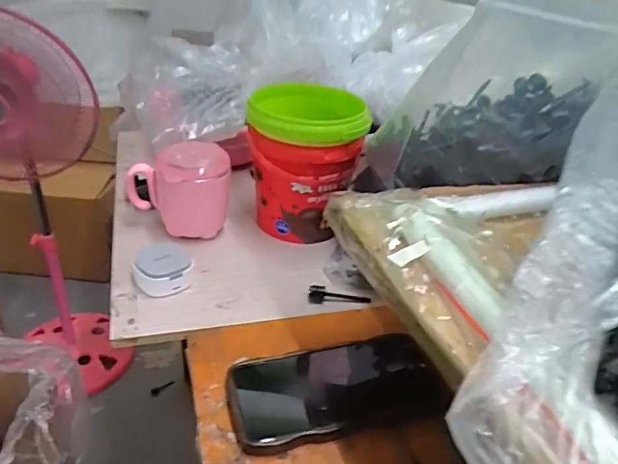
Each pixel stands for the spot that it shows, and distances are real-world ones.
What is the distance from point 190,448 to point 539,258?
103.2cm

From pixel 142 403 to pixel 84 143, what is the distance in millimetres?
640

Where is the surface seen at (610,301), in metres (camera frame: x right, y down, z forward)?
(0.109, 0.025, 0.179)

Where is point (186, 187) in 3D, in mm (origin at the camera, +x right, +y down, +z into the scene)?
(-130, -47, 524)

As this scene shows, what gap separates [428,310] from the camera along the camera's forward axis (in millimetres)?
275

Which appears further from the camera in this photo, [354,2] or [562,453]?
[354,2]

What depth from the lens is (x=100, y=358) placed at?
50.16 inches

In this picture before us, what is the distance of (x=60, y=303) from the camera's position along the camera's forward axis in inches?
49.64

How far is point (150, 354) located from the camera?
133.0 centimetres

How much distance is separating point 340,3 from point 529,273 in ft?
1.92

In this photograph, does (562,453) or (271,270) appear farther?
(271,270)

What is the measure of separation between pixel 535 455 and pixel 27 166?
3.342 feet

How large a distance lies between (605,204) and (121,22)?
148.2cm

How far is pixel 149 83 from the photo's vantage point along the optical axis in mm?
664

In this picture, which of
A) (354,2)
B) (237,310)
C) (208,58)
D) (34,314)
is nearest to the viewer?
(237,310)

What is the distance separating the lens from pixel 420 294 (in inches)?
11.25

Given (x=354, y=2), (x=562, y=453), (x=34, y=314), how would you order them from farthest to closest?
(x=34, y=314), (x=354, y=2), (x=562, y=453)

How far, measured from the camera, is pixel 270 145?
51.1 centimetres

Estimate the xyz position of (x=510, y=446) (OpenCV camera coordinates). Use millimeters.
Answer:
(82, 87, 201)

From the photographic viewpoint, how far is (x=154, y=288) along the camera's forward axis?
18.78 inches

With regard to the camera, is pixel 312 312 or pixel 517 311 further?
pixel 312 312

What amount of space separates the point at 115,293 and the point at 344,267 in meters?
0.23

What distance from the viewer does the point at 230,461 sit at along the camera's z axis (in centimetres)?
34.1
